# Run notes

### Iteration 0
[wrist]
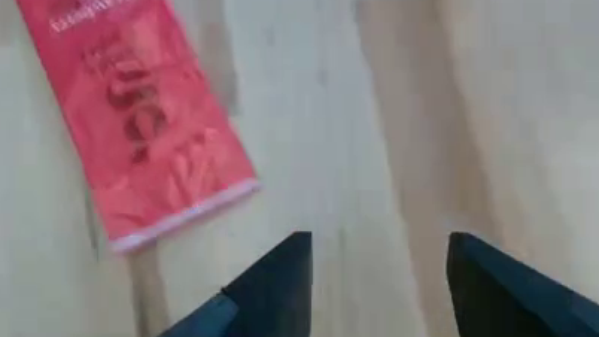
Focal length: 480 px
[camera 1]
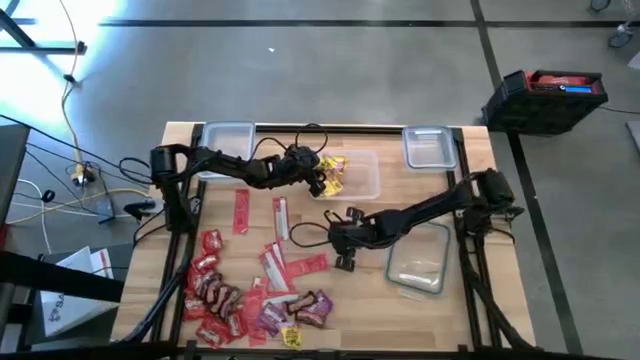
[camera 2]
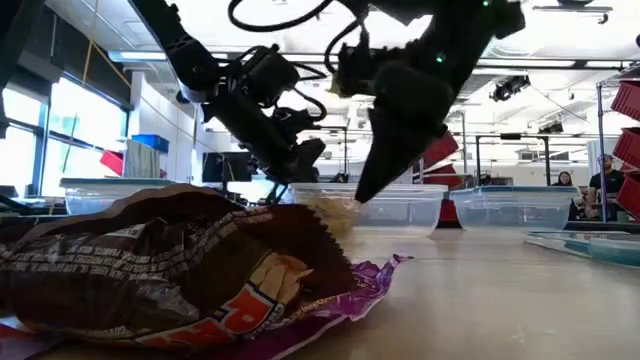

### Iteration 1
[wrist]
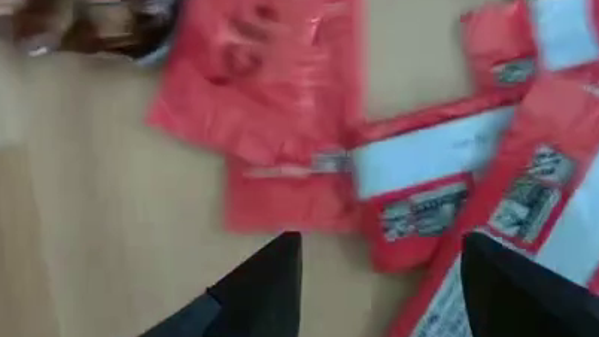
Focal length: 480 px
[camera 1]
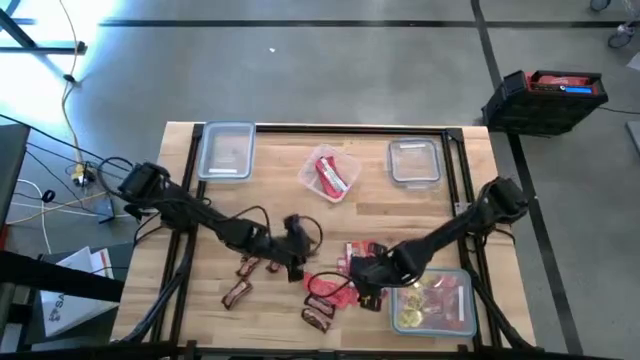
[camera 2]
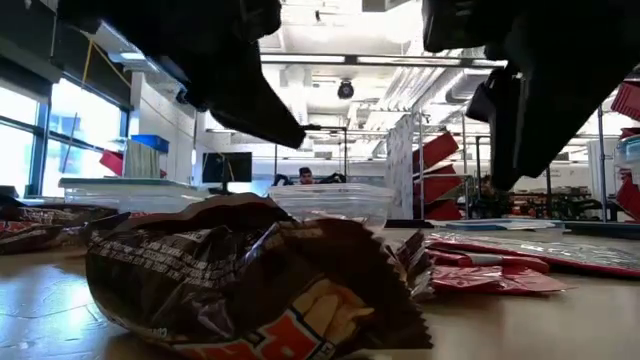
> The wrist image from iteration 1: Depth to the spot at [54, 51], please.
roughly 0.18 m
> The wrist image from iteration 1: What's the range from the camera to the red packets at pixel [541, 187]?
roughly 0.14 m
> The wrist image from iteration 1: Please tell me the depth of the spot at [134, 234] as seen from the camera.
roughly 0.17 m
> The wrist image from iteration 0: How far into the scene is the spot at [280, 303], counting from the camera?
roughly 0.07 m
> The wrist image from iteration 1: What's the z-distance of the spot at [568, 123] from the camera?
roughly 0.14 m
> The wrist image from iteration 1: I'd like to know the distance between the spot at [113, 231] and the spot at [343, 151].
roughly 0.09 m
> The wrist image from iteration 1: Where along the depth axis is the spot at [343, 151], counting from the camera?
roughly 0.16 m
